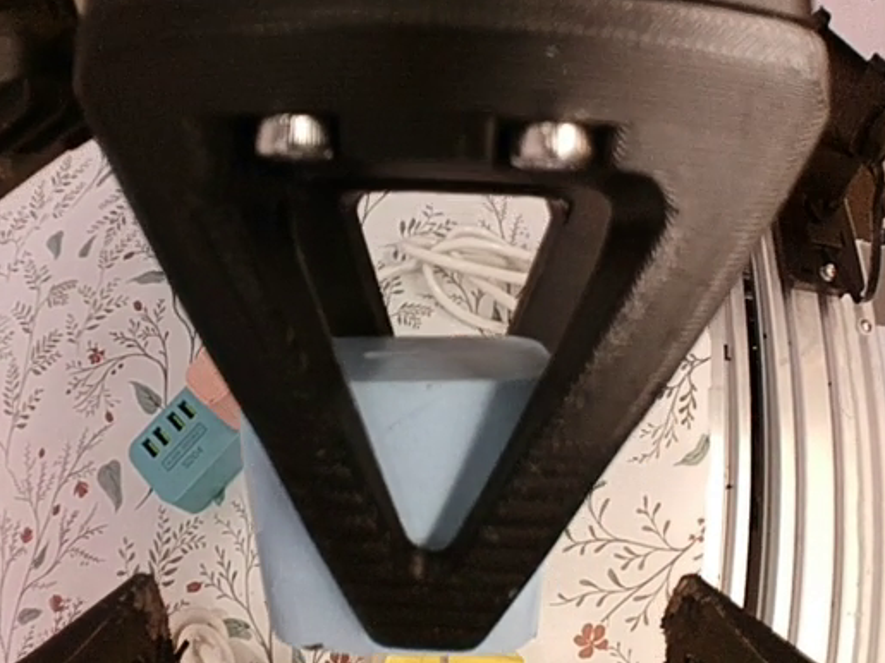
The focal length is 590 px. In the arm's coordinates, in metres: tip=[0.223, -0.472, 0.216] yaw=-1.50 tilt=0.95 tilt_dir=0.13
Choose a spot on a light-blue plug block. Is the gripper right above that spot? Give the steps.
Light-blue plug block: pixel (188, 459)
Spot straight below the gripper: (416, 620)
Error right in the picture ≈ -0.142 m
Error up in the picture ≈ 0.080 m
Picture right, in the arm's axes = (cos(yaw), sin(yaw)) = (cos(-1.50), sin(-1.50)) = (0.071, -0.997)
Picture up, in the arm's axes = (-sin(yaw), cos(yaw)) = (0.997, 0.071)
Move = error right × picture right + error up × picture up = -0.142 × (0.071, -0.997) + 0.080 × (0.997, 0.071) = (0.070, 0.147) m
Goal = tip + move = (0.223, -0.472) + (0.070, 0.147) = (0.293, -0.325) m
Length of the move = √(0.070² + 0.147²) = 0.163 m
Lined up (within 0.02 m)? 0.163 ≥ 0.02, so no
